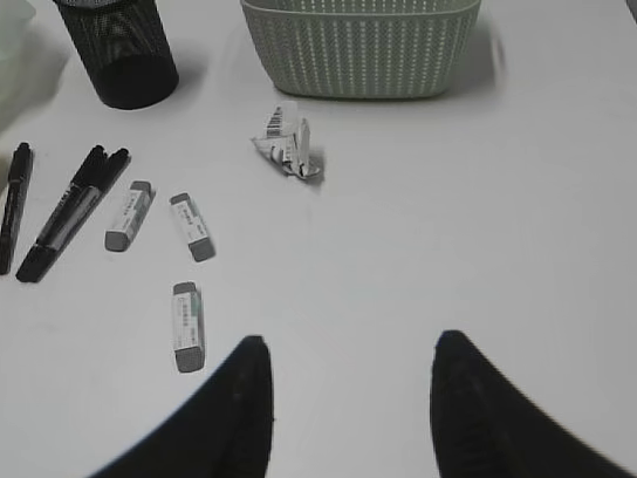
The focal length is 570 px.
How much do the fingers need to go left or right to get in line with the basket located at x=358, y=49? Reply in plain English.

The lateral move that lines the hand up with the basket located at x=358, y=49 is 11mm right.

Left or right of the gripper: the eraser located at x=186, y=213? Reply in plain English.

Measured against the claw, the eraser located at x=186, y=213 lies left.

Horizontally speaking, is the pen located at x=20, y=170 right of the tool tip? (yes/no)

No.

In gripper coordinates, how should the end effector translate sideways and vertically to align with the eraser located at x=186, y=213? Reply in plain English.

The sideways and vertical offset from the gripper's axis to the eraser located at x=186, y=213 is 117mm left and 71mm down.

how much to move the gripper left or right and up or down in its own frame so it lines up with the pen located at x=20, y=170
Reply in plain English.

The in-plane displacement from the gripper axis to the pen located at x=20, y=170 amounts to 256mm left and 51mm down.

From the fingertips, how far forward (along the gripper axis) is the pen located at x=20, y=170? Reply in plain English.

Depth-wise, along the approach, the pen located at x=20, y=170 lies in front of the fingers by 352mm.

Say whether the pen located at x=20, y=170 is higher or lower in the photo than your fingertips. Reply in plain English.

The pen located at x=20, y=170 is higher in the photo.

